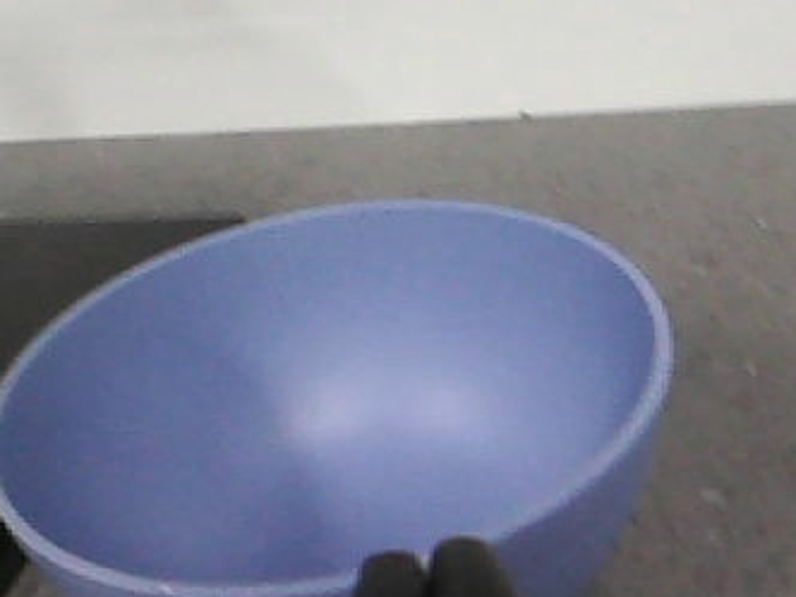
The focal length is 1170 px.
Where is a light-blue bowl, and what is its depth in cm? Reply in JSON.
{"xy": [312, 392], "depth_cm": 33.3}
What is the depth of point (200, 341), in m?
0.319
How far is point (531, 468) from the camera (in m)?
0.300
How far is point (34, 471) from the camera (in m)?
0.256
